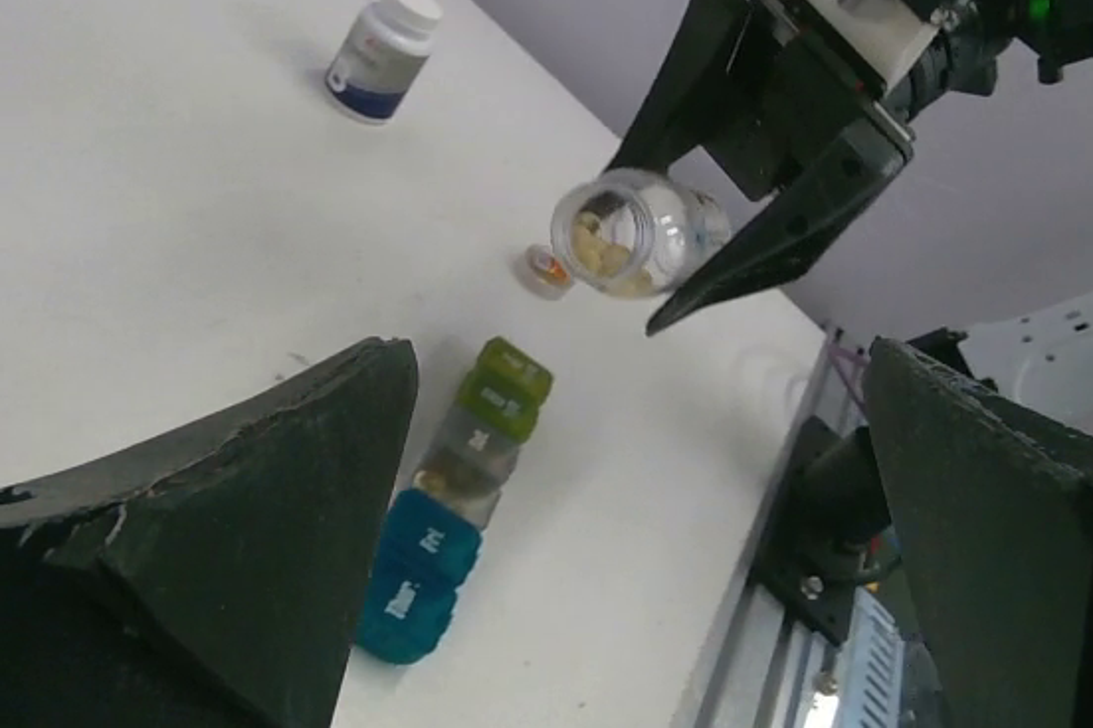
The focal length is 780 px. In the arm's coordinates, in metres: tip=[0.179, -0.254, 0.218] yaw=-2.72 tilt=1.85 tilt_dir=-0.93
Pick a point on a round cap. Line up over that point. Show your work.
Round cap: at (410, 6)
Where the gripper would land: below the picture
Gap right in the picture ~ -0.110 m
Gap up in the picture ~ 0.375 m
Picture right, in the arm's axes = (cos(yaw), sin(yaw)) = (cos(-2.72), sin(-2.72)) = (-0.912, -0.409)
Picture up, in the arm's axes = (-sin(yaw), cos(yaw)) = (0.409, -0.912)
Move = gap right * picture right + gap up * picture up = -0.110 * (-0.912, -0.409) + 0.375 * (0.409, -0.912) = (0.254, -0.297) m
Goal = tip + move = (0.179, -0.254) + (0.254, -0.297) = (0.433, -0.551) m
Distance to move = sqrt(0.254**2 + (-0.297)**2) = 0.391 m
Already lined up (within 0.02 m)? 0.391 >= 0.02, so no
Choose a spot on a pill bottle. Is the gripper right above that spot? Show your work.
Pill bottle: at (630, 232)
Where the gripper would land: below the picture
Gap right in the picture ~ 0.019 m
Gap up in the picture ~ 0.124 m
Picture right, in the arm's axes = (cos(yaw), sin(yaw)) = (cos(-2.72), sin(-2.72)) = (-0.912, -0.409)
Picture up, in the arm's axes = (-sin(yaw), cos(yaw)) = (0.409, -0.912)
Move = gap right * picture right + gap up * picture up = 0.019 * (-0.912, -0.409) + 0.124 * (0.409, -0.912) = (0.033, -0.121) m
Goal = tip + move = (0.179, -0.254) + (0.033, -0.121) = (0.212, -0.375) m
Distance to move = sqrt(0.033**2 + (-0.121)**2) = 0.125 m
Lined up (within 0.02 m)? 0.125 >= 0.02, so no
